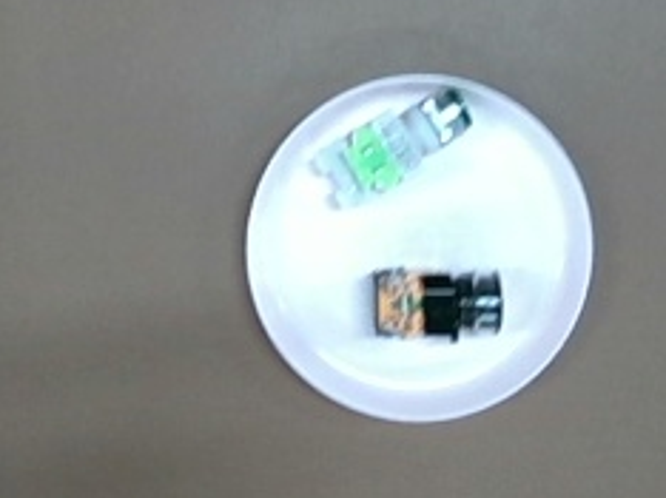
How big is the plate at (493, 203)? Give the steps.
Actual size ≈ 18.5 cm
Edge pixels: (418, 75), (418, 419)
Size in pixels = 419 - 75 = 344 px
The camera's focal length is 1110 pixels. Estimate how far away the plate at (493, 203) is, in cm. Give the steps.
Distance from the camera = focal length · actual size / size in pixels = 1110 · 18.5 / 344 = 59.7 cm
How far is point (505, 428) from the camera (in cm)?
60.4
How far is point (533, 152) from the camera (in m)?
0.59
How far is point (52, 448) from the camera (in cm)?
60.7
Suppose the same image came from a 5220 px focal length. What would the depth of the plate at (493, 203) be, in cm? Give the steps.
Distance from the camera = focal length · actual size / size in pixels = 5220 · 18.5 / 344 = 280.7 cm
